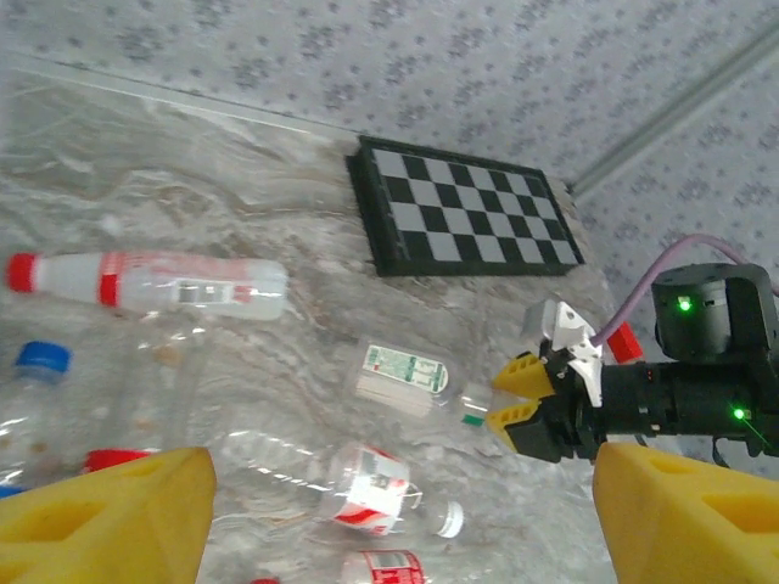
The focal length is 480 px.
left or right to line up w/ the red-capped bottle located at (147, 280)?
Left.
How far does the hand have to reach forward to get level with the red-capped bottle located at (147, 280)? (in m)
0.271 metres.
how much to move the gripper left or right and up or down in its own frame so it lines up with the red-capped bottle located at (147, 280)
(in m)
Left by 0.200 metres and down by 0.081 metres.
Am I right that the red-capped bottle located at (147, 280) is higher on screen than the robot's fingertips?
Yes.
